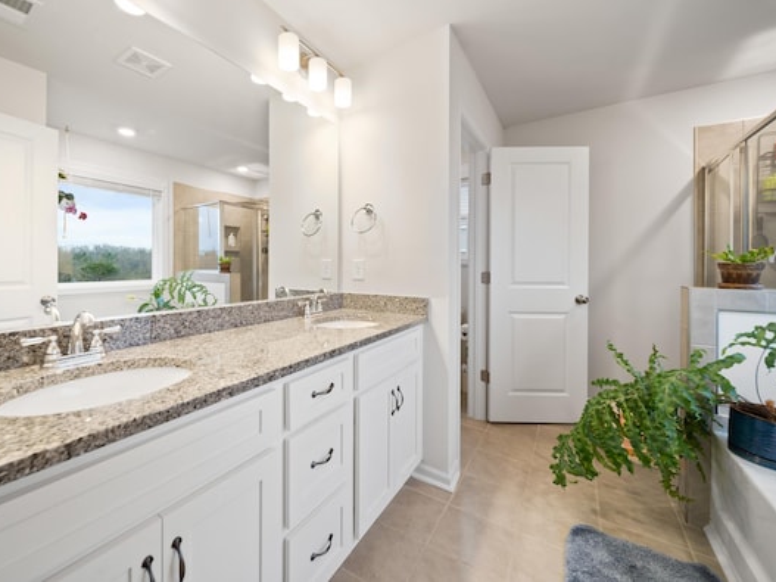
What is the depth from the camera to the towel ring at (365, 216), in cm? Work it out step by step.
Edges: (363, 204), (363, 234)
Actual size parallel to the image plane ~ 17.8 cm
Apparent size = 234 - 204 = 30 px
Focal length ~ 360 px
Depth = focal length * actual size / apparent size = 360 * 17.8 / 30 = 213.6 cm
